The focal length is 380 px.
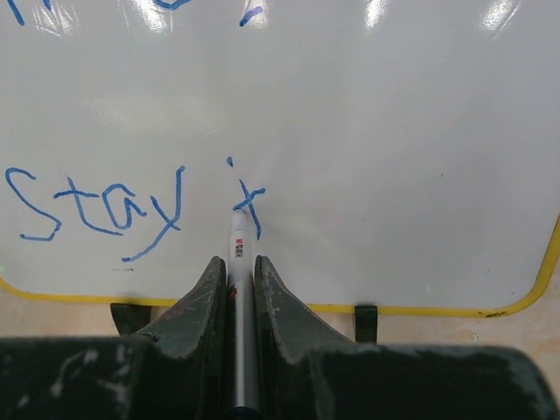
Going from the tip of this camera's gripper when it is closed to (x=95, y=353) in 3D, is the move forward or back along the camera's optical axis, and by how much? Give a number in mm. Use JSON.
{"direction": "back", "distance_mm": 115}

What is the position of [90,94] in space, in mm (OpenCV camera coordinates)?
(-94, -57, 182)

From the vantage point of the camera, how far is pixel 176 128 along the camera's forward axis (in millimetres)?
187

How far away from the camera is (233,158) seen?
0.193 m

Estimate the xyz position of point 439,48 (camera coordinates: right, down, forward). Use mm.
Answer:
(65, -66, 159)

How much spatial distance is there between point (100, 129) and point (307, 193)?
0.372ft

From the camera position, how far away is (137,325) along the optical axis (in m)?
0.258

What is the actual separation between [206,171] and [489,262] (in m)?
0.161

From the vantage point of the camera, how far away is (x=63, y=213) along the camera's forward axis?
222 mm

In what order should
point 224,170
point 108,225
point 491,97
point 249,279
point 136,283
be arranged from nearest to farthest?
point 249,279 → point 491,97 → point 224,170 → point 108,225 → point 136,283

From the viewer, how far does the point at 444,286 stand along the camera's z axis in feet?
0.732

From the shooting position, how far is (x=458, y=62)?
0.161 metres

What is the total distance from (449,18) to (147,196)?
0.167m

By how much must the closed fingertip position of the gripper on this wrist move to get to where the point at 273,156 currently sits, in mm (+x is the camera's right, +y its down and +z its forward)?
(10, -49, 43)

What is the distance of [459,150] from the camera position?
182mm

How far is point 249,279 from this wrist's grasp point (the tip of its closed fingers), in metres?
0.021

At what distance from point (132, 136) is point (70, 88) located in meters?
0.037

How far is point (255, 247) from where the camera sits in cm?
22.1

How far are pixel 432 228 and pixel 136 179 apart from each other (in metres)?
0.163

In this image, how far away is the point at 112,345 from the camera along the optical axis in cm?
3.6

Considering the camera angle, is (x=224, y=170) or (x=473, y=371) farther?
(x=224, y=170)

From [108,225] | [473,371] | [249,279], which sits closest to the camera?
[473,371]

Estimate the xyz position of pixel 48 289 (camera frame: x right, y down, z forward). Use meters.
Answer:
(-0.167, 0.057, 0.260)

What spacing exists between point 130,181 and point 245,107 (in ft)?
0.259

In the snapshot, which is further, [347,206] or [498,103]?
[347,206]

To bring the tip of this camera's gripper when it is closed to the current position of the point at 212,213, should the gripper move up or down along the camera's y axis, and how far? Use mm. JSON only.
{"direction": "up", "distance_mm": 19}

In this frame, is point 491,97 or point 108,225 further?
point 108,225
